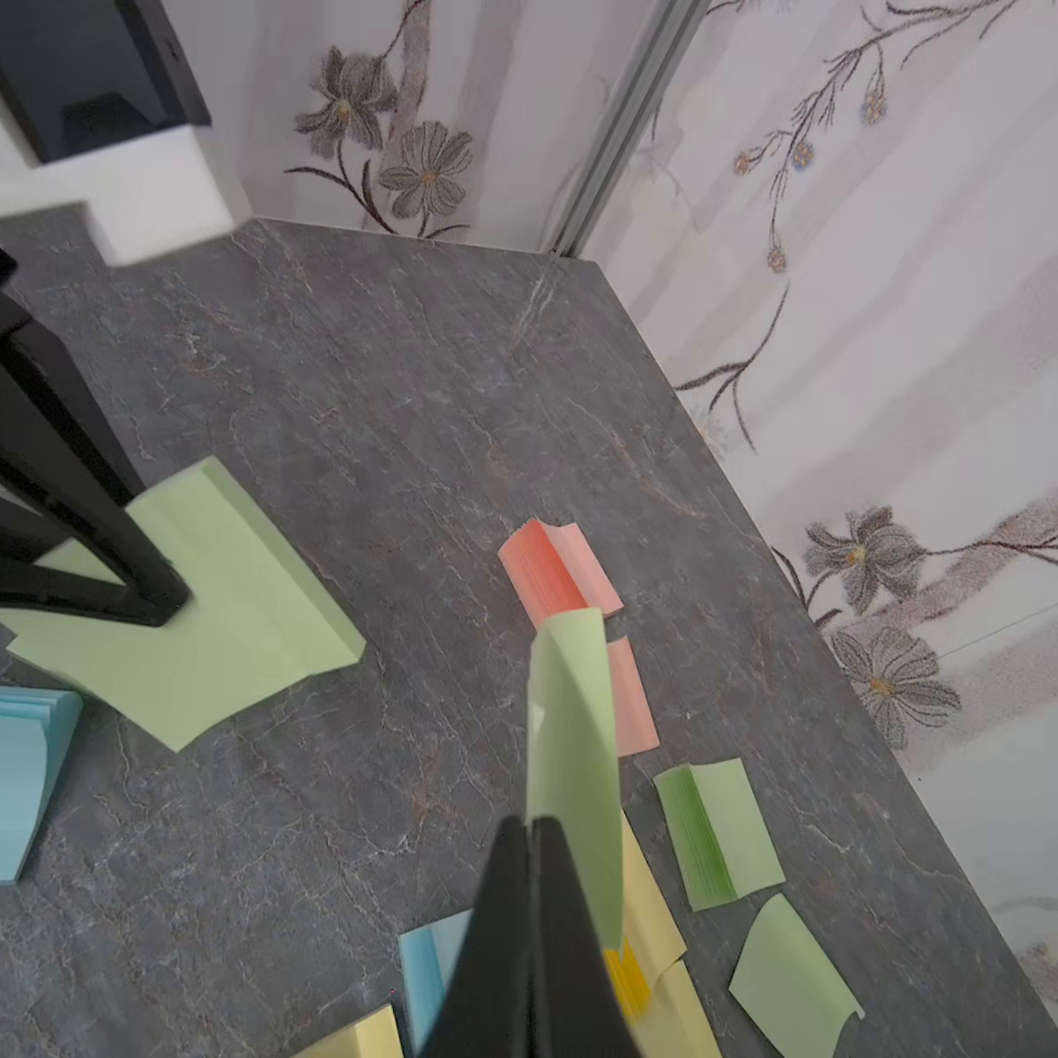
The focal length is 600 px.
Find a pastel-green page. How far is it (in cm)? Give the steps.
Position in the image: (258, 629)
Edge pixels: (98, 696), (289, 545)
Size in pixels = √((289 - 98)² + (696 - 545)²) = 243 px
Physical size ≈ 7.7 cm
Depth = focal length · physical size / size in pixels = 600 · 7.7 / 243 = 19.0 cm
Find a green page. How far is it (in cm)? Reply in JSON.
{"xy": [793, 997], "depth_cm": 38.4}
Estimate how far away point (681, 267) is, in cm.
65.7
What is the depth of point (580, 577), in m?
0.482
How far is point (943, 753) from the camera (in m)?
0.499
